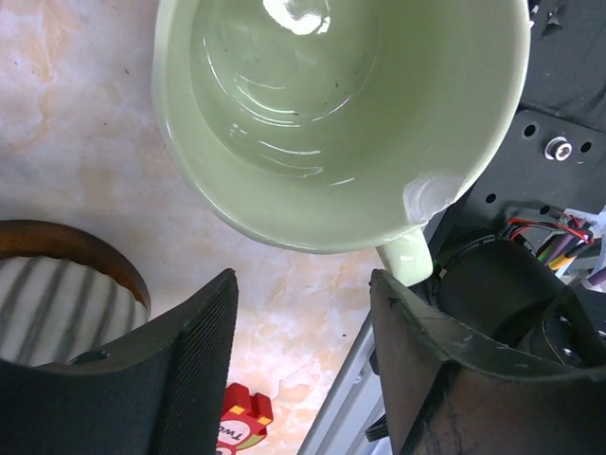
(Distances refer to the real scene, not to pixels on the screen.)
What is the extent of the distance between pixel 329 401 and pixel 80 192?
0.771ft

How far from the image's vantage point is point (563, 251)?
26.6cm

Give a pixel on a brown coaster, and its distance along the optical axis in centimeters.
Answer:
[28,242], 18.5 centimeters

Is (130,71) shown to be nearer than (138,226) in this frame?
Yes

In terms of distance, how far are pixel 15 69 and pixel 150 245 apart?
0.095 m

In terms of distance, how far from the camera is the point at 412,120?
14.1cm

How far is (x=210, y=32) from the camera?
0.525ft

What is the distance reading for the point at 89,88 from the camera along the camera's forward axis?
0.549 ft

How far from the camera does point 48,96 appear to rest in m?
0.166

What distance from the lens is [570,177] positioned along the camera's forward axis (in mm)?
234

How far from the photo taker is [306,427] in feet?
1.090

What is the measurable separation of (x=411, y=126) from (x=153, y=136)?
0.370ft

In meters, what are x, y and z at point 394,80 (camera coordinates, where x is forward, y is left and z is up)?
(0.159, -0.036, 0.058)

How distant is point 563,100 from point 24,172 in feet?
0.870

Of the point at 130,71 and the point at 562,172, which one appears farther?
the point at 562,172

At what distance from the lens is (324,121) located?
0.185 metres

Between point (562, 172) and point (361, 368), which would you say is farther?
point (361, 368)

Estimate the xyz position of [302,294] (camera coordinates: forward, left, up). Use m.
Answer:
(0.252, 0.000, -0.041)
